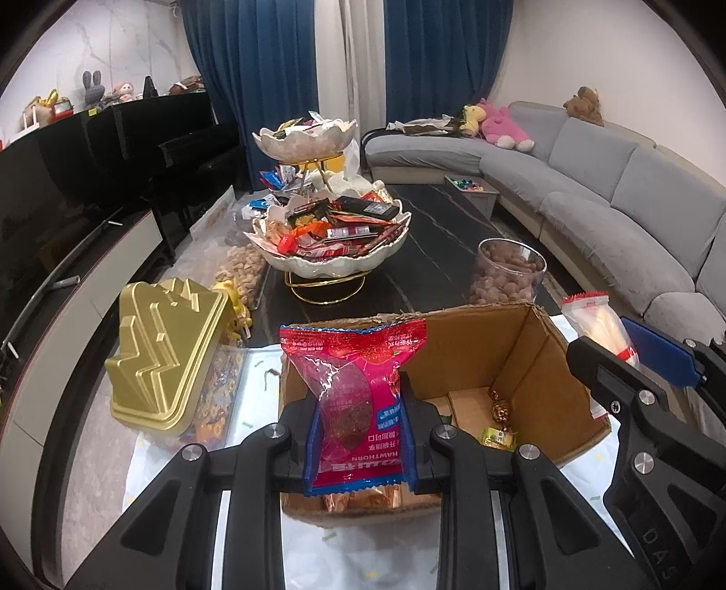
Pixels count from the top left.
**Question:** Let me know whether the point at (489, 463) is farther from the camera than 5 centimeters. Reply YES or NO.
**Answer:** YES

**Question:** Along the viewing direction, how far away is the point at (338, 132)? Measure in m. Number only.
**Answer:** 0.394

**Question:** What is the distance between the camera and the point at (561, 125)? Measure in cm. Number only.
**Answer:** 130.0

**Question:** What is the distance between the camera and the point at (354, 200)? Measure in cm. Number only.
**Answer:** 51.2

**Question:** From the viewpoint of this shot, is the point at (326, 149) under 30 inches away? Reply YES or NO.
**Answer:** YES

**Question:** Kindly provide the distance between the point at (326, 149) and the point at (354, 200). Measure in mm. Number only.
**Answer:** 124

